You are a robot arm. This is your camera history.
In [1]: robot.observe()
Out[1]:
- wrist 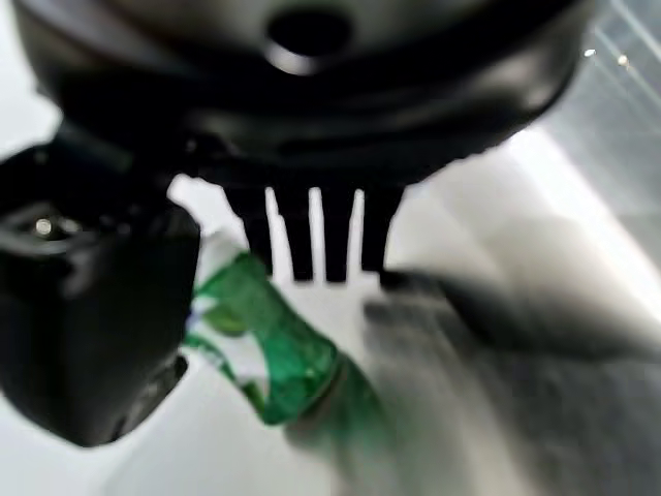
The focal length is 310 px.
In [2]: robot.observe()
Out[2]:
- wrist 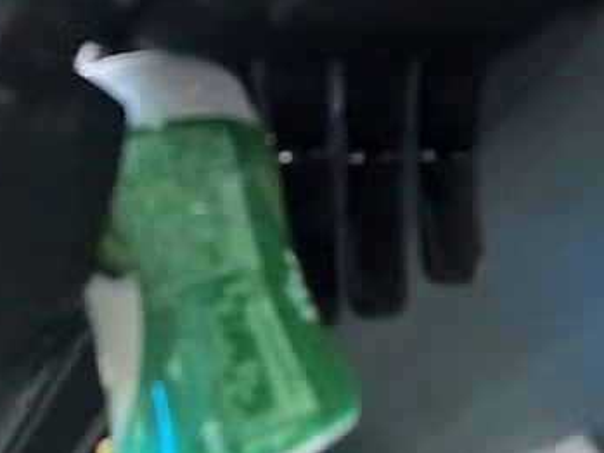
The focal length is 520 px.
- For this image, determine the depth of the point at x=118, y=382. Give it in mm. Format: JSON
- {"answer_mm": 75}
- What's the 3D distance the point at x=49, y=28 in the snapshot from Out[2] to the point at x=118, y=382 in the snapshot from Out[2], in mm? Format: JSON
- {"answer_mm": 46}
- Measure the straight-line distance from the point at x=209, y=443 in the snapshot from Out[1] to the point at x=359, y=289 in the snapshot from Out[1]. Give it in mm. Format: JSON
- {"answer_mm": 85}
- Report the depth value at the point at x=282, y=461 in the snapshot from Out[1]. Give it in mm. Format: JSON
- {"answer_mm": 107}
